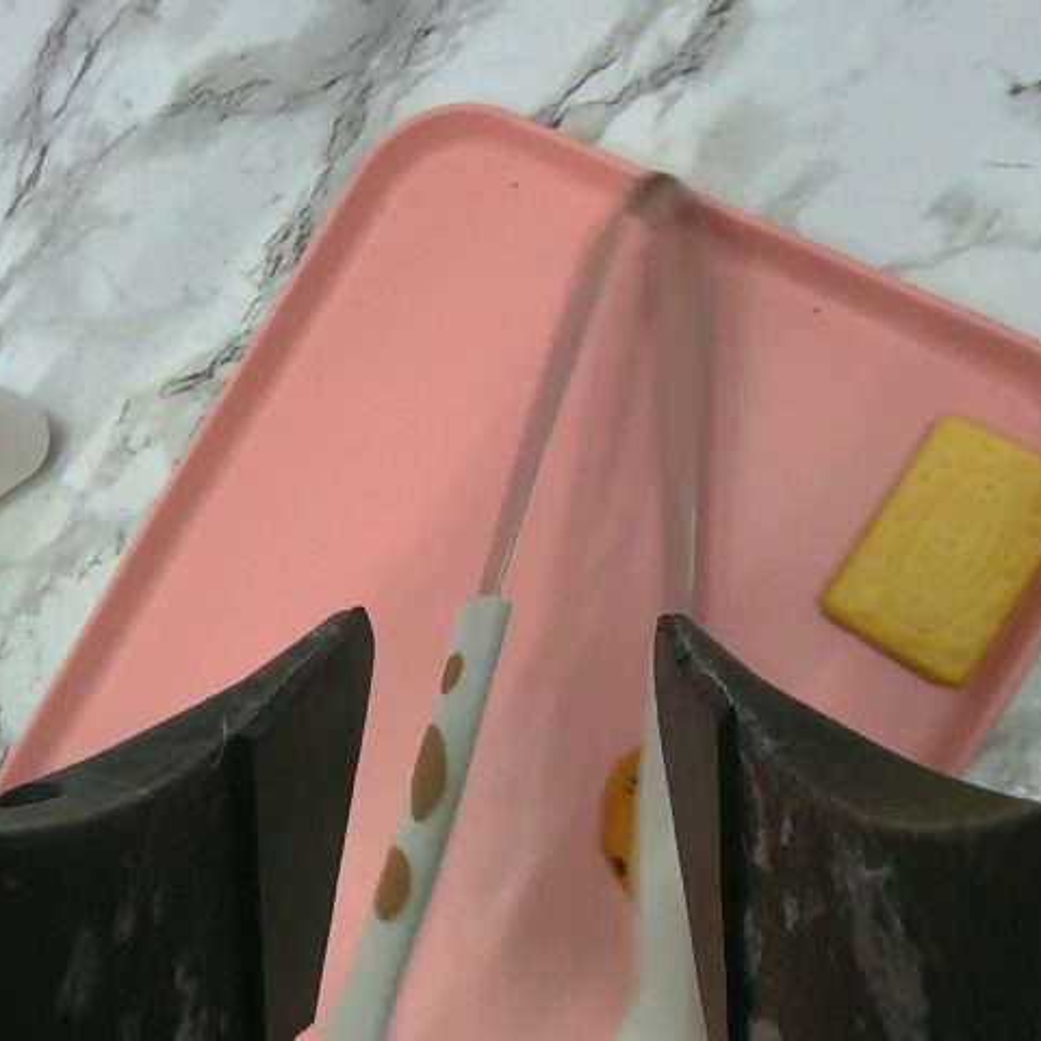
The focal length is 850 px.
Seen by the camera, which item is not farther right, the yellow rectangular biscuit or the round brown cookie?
the round brown cookie

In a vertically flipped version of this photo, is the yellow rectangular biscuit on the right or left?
right

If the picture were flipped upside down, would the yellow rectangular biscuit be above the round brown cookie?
no

